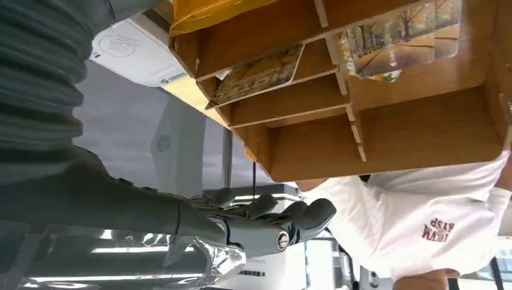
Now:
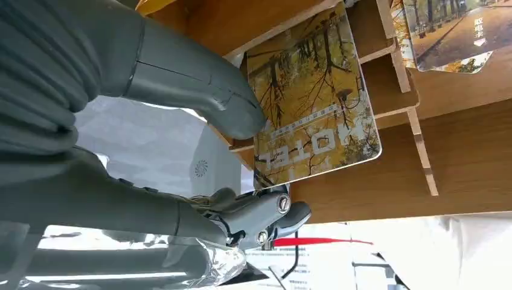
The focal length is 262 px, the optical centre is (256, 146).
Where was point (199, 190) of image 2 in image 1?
[161, 165]
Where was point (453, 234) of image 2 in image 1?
[383, 202]
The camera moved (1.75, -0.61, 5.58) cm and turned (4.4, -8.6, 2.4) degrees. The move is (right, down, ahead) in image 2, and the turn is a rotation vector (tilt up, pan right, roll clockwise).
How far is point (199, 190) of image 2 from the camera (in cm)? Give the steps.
In image 1: (161, 165)
Lens distortion: small
With the camera's turn undone = (161, 165) rotated by (-4.4, 8.6, -2.4) degrees = (204, 187)
Shift in x = 204 - 199 = 5 px, too small to triangulate
Depth ≈ 138.3 cm
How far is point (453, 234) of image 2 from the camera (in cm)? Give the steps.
In image 1: (383, 202)
Lens distortion: small
With the camera's turn undone = (383, 202) rotated by (-4.4, 8.6, -2.4) degrees = (442, 223)
Shift in x = 442 - 453 = -11 px
Pixels from centre = 442 - 256 = 186 px
Depth = (focal length × move right - pixels from centre × move ahead) / shift = (262 × 1.75 - 186 × 5.58) / (-11) = (458.5 - 1037.88) / (-11) = -579.38 / (-11) = 52.7 cm
